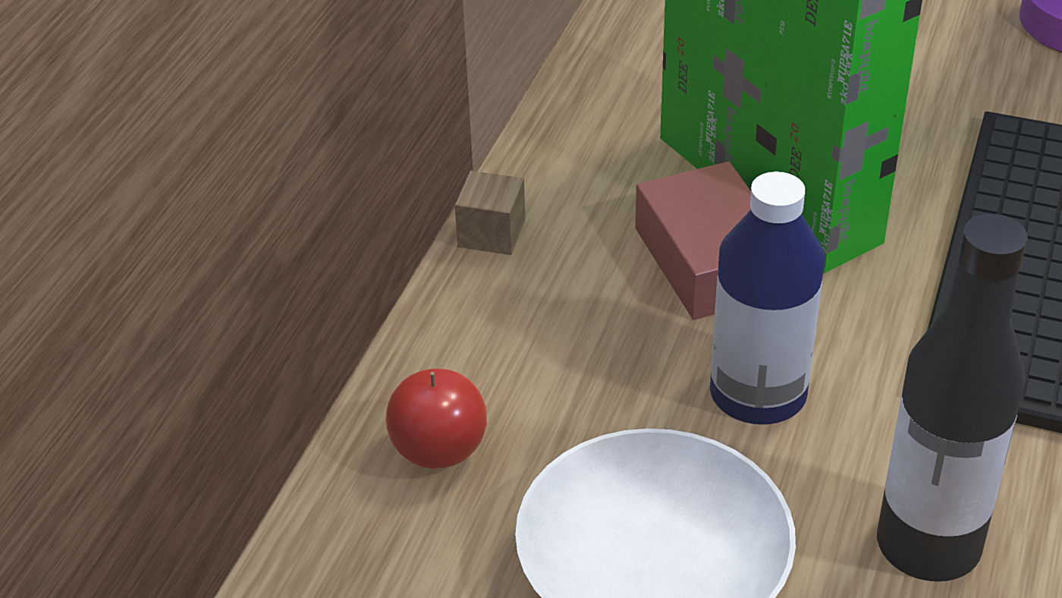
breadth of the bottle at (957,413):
0.059 m
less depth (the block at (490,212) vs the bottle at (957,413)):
the bottle
